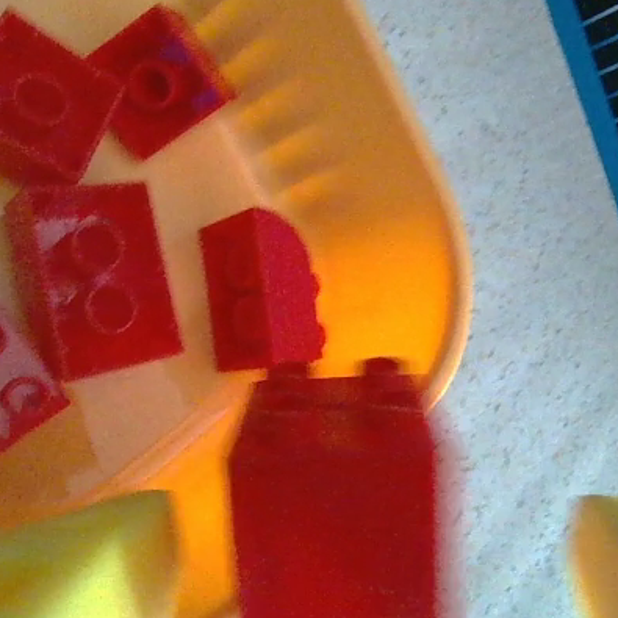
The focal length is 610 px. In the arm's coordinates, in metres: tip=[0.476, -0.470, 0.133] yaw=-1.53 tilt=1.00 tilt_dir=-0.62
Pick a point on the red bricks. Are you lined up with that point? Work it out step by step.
Red bricks: pixel (93, 279)
Where the gripper would land if it went straight down: (374, 524)
Offset right in the image ≈ -0.020 m
Offset up in the image ≈ 0.053 m
Image right, in the arm's axes = (cos(yaw), sin(yaw)) = (cos(-1.53), sin(-1.53)) = (0.041, -0.999)
Image up, in the arm's axes = (-sin(yaw), cos(yaw)) = (0.999, 0.041)
Move = offset right × image right + offset up × image up = -0.020 × (0.041, -0.999) + 0.053 × (0.999, 0.041) = (0.052, 0.022) m
Goal = tip + move = (0.476, -0.470) + (0.052, 0.022) = (0.528, -0.448) m
Length of the move = √(0.052² + 0.022²) = 0.056 m
Lined up (within 0.02 m)? 0.056 ≥ 0.02, so no
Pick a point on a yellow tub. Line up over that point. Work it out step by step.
Yellow tub: pixel (443, 287)
Where the gripper would land if it went straight down: (374, 524)
Offset right in the image ≈ 0.073 m
Offset up in the image ≈ 0.061 m
Image right, in the arm's axes = (cos(yaw), sin(yaw)) = (cos(-1.53), sin(-1.53)) = (0.041, -0.999)
Image up, in the arm's axes = (-sin(yaw), cos(yaw)) = (0.999, 0.041)
Move = offset right × image right + offset up × image up = 0.073 × (0.041, -0.999) + 0.061 × (0.999, 0.041) = (0.064, -0.070) m
Goal = tip + move = (0.476, -0.470) + (0.064, -0.070) = (0.540, -0.540) m
Length of the move = √(0.064² + (-0.070)²) = 0.095 m
Already lined up (within 0.02 m)? 0.095 ≥ 0.02, so no
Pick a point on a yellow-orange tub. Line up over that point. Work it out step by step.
Yellow-orange tub: pixel (396, 193)
Where the gripper would land if it went straight down: (374, 524)
Offset right in the image ≈ 0.061 m
Offset up in the image ≈ 0.092 m
Image right, in the arm's axes = (cos(yaw), sin(yaw)) = (cos(-1.53), sin(-1.53)) = (0.041, -0.999)
Image up, in the arm's axes = (-sin(yaw), cos(yaw)) = (0.999, 0.041)
Move = offset right × image right + offset up × image up = 0.061 × (0.041, -0.999) + 0.092 × (0.999, 0.041) = (0.094, -0.057) m
Goal = tip + move = (0.476, -0.470) + (0.094, -0.057) = (0.570, -0.527) m
Length of the move = √(0.094² + (-0.057)²) = 0.110 m
Already lined up (within 0.02 m)? 0.110 ≥ 0.02, so no
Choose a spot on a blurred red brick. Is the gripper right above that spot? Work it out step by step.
Blurred red brick: pixel (335, 531)
Where the gripper would land if it went straight down: (374, 524)
Offset right in the image ≈ -0.006 m
Offset up in the image ≈ -0.001 m
Image right, in the arm's axes = (cos(yaw), sin(yaw)) = (cos(-1.53), sin(-1.53)) = (0.041, -0.999)
Image up, in the arm's axes = (-sin(yaw), cos(yaw)) = (0.999, 0.041)
Move = offset right × image right + offset up × image up = -0.006 × (0.041, -0.999) + (-0.001) × (0.999, 0.041) = (-0.001, 0.006) m
Goal = tip + move = (0.476, -0.470) + (-0.001, 0.006) = (0.475, -0.464) m
Length of the move = √((-0.001)² + 0.006²) = 0.006 m
Lined up (within 0.02 m)? 0.006 < 0.02, so yes
